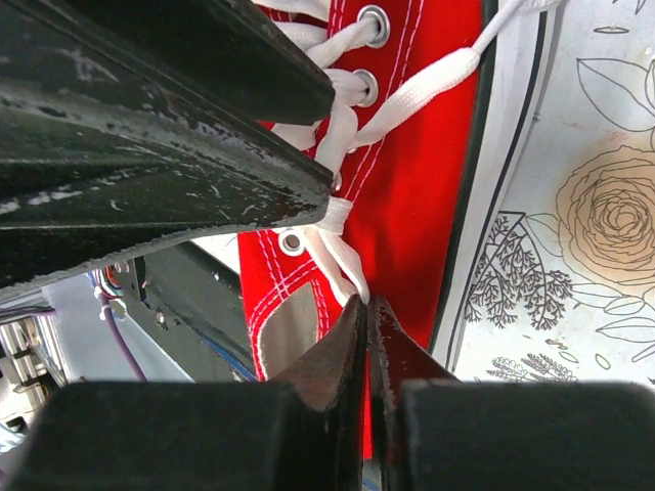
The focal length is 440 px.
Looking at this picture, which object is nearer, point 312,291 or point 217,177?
point 217,177

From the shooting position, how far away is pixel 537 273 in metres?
0.14

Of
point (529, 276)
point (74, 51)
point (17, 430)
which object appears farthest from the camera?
point (17, 430)

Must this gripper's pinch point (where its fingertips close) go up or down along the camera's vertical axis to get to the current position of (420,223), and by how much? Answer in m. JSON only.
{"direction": "up", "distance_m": 0.026}

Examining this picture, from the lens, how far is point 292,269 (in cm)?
14.5

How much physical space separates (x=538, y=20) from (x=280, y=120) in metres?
0.07

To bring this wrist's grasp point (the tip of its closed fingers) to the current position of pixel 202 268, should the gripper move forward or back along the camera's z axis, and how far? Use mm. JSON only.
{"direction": "forward", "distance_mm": 157}

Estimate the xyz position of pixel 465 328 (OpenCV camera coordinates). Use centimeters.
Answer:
(5.3, 3.2, 16.4)

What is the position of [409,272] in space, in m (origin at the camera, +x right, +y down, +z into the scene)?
(0.025, 0.008, 0.133)

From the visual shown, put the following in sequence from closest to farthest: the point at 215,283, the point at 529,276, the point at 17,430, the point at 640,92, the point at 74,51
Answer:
1. the point at 74,51
2. the point at 640,92
3. the point at 529,276
4. the point at 215,283
5. the point at 17,430

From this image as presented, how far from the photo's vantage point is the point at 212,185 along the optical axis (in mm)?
82

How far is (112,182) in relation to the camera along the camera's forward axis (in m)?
0.08

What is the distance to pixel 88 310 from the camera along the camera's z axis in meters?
0.57

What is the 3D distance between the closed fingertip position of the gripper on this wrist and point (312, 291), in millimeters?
19

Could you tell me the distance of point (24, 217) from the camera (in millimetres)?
84

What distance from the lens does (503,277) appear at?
0.479 ft

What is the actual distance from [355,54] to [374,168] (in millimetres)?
31

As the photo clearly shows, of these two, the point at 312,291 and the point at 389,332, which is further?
the point at 312,291

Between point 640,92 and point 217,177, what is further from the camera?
point 640,92

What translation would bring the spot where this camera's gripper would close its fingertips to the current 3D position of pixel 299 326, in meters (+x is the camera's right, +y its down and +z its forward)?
(-0.024, 0.009, 0.013)

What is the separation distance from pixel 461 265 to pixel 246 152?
0.262ft

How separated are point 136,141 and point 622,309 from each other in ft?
0.43

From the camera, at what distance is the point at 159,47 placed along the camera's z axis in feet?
0.29

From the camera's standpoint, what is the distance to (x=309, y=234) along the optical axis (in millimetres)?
134

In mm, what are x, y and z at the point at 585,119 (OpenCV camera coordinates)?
(70, -34, 113)

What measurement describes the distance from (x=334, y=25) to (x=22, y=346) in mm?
1301
